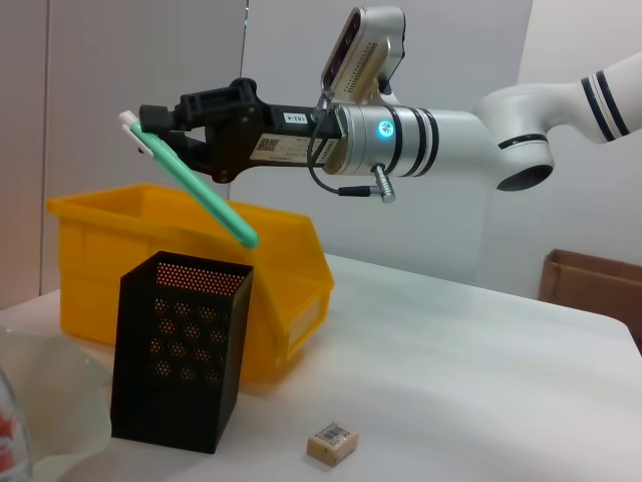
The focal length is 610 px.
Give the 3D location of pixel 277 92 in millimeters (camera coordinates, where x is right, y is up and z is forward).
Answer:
(-56, 230, 934)

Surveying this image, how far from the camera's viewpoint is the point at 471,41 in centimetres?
85.3

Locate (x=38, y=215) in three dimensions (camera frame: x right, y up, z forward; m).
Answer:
(-0.265, 0.027, 0.592)

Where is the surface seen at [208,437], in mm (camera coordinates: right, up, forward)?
(-68, -125, 397)

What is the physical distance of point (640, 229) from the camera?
2708mm

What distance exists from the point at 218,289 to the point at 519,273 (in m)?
2.629

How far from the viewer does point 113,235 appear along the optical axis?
49.2cm

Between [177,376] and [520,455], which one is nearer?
[177,376]

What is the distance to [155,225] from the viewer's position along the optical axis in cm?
47.5

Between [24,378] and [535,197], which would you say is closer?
[24,378]

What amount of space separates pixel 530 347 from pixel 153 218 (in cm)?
42.2

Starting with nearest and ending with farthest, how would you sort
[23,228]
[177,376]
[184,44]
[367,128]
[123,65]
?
1. [177,376]
2. [367,128]
3. [23,228]
4. [123,65]
5. [184,44]

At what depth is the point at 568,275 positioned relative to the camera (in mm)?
2661

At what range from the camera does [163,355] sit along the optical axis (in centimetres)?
38.7

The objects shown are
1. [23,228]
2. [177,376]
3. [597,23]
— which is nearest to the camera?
[177,376]

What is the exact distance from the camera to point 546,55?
2.533m

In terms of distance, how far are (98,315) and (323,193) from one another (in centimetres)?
49.0

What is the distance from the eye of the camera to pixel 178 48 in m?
0.765

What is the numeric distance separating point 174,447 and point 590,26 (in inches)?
101.81

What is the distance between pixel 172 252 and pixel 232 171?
0.087 metres

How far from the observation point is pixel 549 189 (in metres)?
2.765

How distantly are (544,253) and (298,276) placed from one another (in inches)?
97.61

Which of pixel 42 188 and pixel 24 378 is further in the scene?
pixel 42 188
